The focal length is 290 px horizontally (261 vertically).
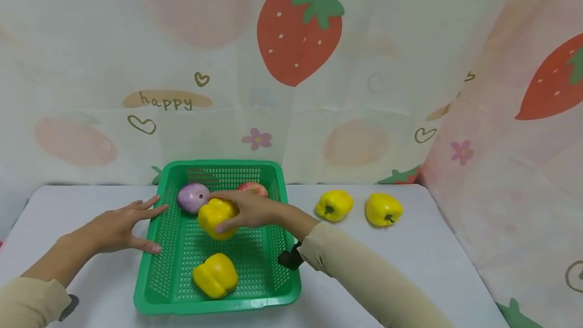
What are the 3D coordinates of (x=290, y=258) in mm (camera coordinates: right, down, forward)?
(-2, 166, 462)

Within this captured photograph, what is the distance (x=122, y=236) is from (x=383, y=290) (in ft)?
1.28

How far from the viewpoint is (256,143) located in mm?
670

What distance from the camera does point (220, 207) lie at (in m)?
0.52

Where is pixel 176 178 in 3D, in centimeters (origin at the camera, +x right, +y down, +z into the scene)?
(-26.3, 3.7, 65.4)

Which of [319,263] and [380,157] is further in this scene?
[380,157]

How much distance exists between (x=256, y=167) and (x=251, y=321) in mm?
354

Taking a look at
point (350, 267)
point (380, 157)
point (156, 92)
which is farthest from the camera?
point (380, 157)

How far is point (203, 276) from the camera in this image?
0.52 meters

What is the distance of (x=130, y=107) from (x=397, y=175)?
2.178 feet

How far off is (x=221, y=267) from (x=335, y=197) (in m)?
0.32

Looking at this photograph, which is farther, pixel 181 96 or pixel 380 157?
pixel 380 157

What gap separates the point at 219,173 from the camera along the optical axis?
68.9 cm

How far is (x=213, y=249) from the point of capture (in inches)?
25.31

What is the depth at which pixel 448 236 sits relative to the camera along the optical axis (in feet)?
2.40

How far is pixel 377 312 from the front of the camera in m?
0.35

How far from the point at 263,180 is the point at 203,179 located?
0.14m

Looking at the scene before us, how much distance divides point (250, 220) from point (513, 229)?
51.2cm

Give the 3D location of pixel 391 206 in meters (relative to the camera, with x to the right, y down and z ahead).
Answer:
(0.235, 0.111, 0.699)

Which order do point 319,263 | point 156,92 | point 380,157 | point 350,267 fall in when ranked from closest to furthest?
point 350,267 → point 319,263 → point 156,92 → point 380,157

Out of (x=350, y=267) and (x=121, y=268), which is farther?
(x=121, y=268)

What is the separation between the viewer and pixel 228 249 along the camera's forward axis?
63.4cm

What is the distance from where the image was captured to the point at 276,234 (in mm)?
654
